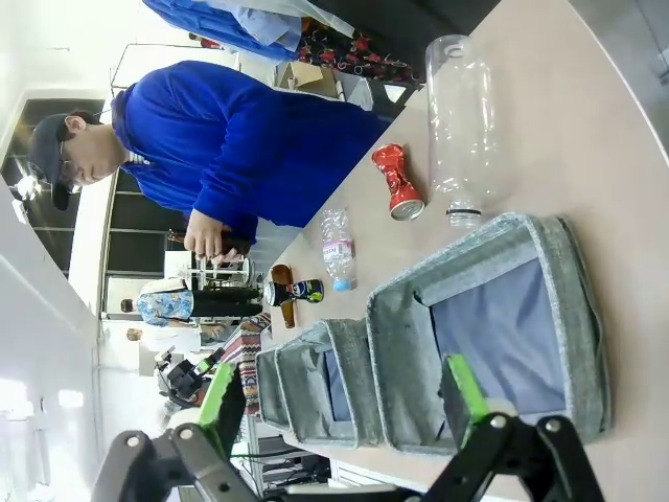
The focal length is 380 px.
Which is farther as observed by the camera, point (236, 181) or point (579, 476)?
point (236, 181)

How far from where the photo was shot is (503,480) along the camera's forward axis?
14.65 inches

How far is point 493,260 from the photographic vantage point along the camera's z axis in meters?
0.400

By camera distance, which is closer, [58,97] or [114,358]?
[58,97]

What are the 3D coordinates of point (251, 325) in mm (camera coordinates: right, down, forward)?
(-553, 447, 2429)

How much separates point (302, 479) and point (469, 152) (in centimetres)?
252.7

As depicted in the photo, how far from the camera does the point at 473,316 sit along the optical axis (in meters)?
0.438

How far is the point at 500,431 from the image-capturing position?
89 millimetres

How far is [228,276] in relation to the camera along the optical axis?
537.8 cm

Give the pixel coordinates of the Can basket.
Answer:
(587, 315)

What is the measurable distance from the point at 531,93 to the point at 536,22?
94 millimetres

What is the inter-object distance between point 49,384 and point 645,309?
4.314 m

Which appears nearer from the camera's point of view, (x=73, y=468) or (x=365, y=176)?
(x=365, y=176)

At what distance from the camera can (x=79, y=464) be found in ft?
10.589

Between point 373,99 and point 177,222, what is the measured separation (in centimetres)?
501.3

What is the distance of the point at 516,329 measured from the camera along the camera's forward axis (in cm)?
37.6

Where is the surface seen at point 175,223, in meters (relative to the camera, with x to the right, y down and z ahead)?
(-2.700, -0.590, 5.970)

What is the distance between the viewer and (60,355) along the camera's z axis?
11.003 feet
